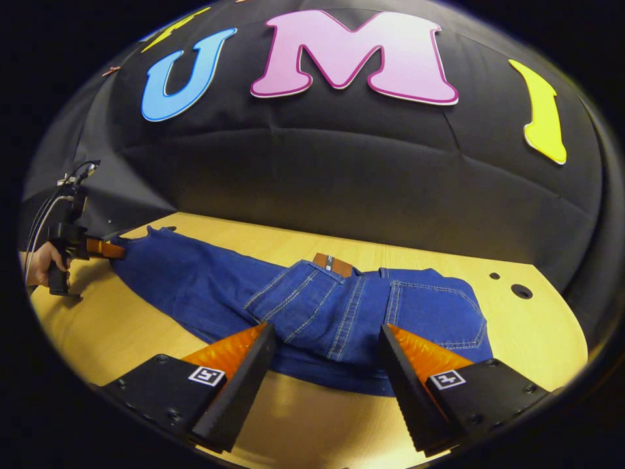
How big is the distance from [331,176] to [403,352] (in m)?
0.353

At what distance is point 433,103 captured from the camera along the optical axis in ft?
0.788

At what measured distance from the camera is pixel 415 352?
94 mm

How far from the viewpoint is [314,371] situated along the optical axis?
6.15 inches

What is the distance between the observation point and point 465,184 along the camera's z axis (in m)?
0.306

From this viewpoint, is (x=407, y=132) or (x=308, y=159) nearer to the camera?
(x=407, y=132)

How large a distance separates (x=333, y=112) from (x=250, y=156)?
0.656ft

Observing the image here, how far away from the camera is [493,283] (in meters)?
0.287

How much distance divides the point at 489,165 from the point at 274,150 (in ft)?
1.396

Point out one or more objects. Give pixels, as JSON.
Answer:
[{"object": "waist", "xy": [364, 281]}]

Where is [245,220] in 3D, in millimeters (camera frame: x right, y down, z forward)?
(-177, -42, 527)

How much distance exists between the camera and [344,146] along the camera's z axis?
13.44 inches

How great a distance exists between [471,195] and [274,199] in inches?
16.39

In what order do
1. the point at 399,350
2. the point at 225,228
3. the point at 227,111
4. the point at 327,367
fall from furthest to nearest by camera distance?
the point at 225,228, the point at 227,111, the point at 327,367, the point at 399,350

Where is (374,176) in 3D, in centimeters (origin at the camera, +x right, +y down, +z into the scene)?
(11.4, -12.2, 36.0)

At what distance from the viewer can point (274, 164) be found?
1.313 ft

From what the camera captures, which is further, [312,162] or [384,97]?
[312,162]

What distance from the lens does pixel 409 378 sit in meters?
0.069
